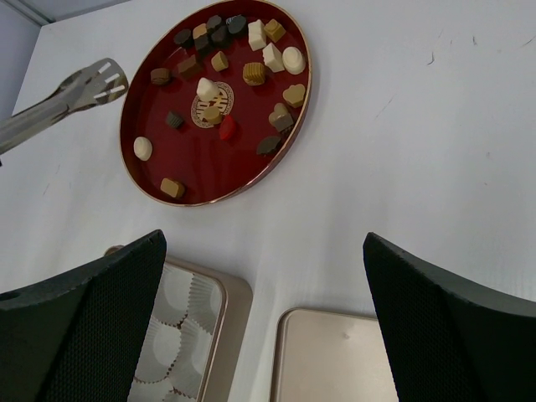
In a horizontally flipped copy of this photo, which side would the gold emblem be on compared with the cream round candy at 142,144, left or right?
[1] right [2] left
[2]
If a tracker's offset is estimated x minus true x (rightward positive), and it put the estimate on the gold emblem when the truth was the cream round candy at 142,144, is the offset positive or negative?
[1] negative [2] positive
[2]
